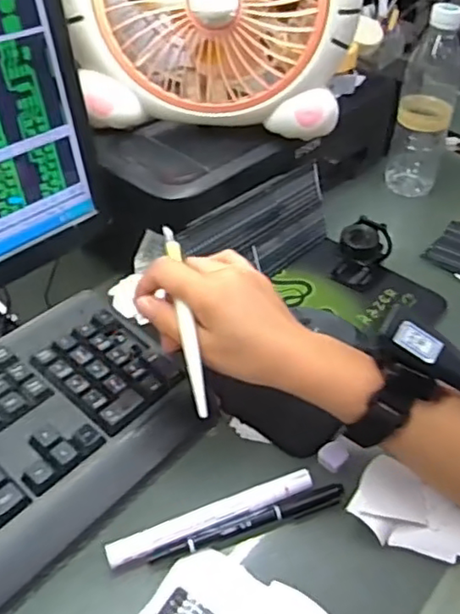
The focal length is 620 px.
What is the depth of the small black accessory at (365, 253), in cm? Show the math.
Edges: (374, 221), (348, 287)
True size across the line of sight ≈ 7.4 cm
Size in the image = √((374 − 348)² + (287 − 221)²) = 71 px
Distance from the camera = focal length × true size ÷ size in the image = 620 × 7.4 ÷ 71 = 64.6 cm
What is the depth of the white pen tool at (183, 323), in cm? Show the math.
Edges: (170, 229), (202, 419)
True size across the line of sight ≈ 13.2 cm
Size in the image = √((202 − 170)² + (419 − 229)²) = 193 px
Distance from the camera = focal length × true size ÷ size in the image = 620 × 13.2 ÷ 193 = 42.4 cm
